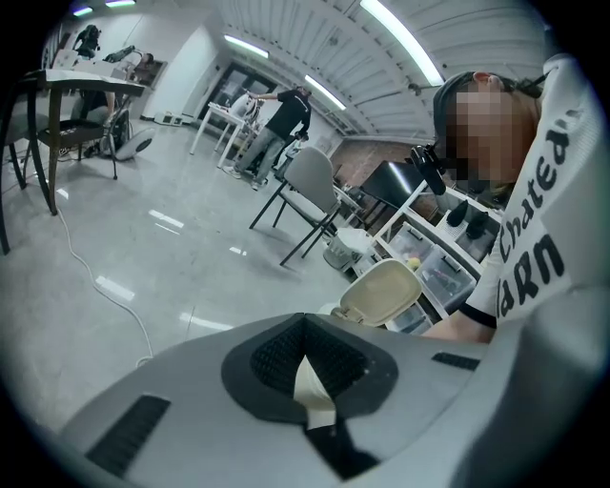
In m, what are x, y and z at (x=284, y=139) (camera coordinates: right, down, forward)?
(-0.252, -1.463, 1.779)

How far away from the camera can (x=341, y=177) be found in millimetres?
3890

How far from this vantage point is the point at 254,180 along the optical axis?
82.08 inches

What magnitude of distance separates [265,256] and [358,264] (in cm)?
104.0

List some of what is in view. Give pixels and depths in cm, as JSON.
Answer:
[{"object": "bin", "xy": [381, 291], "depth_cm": 38.9}, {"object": "person", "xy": [281, 119], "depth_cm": 156.7}]

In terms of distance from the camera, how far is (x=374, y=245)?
1.53 m

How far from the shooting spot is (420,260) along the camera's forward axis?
3.456ft

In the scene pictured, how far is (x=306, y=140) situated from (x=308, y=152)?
12.392ft

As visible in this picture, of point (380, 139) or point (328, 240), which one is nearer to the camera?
point (328, 240)

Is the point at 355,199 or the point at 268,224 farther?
the point at 355,199

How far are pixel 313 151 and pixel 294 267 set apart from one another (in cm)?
87.7

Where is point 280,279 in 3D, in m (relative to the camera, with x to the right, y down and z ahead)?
(-0.152, 0.259, 0.986)

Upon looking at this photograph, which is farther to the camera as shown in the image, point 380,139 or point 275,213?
point 380,139

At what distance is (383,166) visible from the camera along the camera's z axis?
7.013 feet

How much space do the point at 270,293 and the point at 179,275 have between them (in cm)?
50.3

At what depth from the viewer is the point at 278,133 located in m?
1.67

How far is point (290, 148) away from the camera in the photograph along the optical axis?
3802mm

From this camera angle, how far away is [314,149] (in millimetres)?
757
